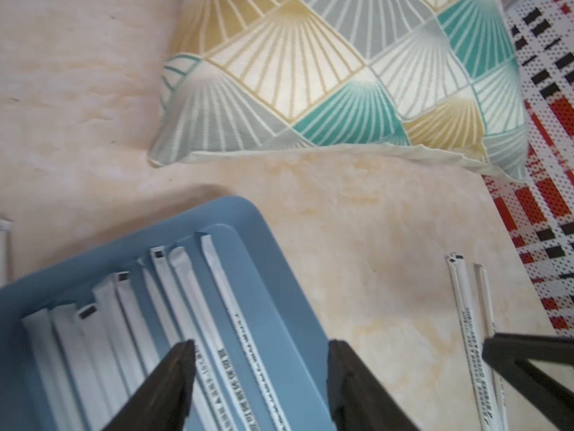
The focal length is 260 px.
Taken left-right from the claw, the storage box at (111,248) is located 9.8 cm left.
The straws at (109,321) is located 13.4 cm from the end effector's fingertips.
